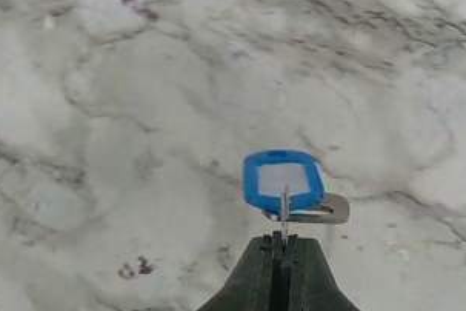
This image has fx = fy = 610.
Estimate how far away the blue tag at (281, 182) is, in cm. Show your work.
Actual size ≈ 2.1 cm
Opposite edges: (243, 182), (322, 182)
Size in the image = 322 - 243 = 79 px
Depth = focal length × actual size / size in the image = 610 × 2.1 / 79 = 16.2 cm
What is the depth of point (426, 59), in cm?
26.2
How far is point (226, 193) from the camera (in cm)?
29.4
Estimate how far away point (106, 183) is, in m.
0.309
